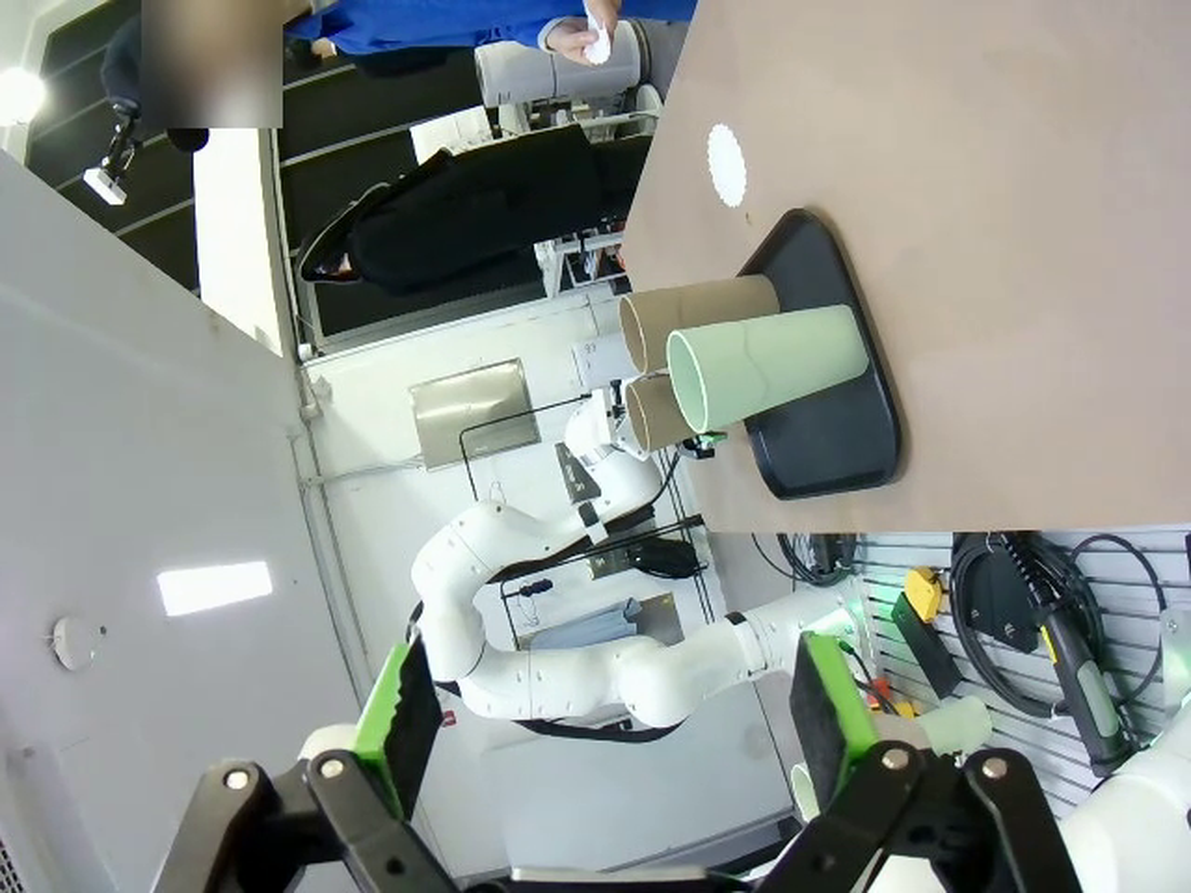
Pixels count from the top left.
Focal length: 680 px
Prompt: Does the mint cup at column 734, row 371 measure wider than 100 millimetres?
A: No
B: Yes
Response: A

Prompt: Which 3D move takes the mint cup at column 734, row 371 to the tan cup at column 652, row 315, stated as camera left/right, up/down and forward/back distances?
A: 51 millimetres left, 74 millimetres up, 143 millimetres forward
B: 51 millimetres left, 74 millimetres down, 143 millimetres forward
C: 51 millimetres right, 74 millimetres down, 143 millimetres forward
D: 51 millimetres right, 74 millimetres up, 143 millimetres forward
Response: A

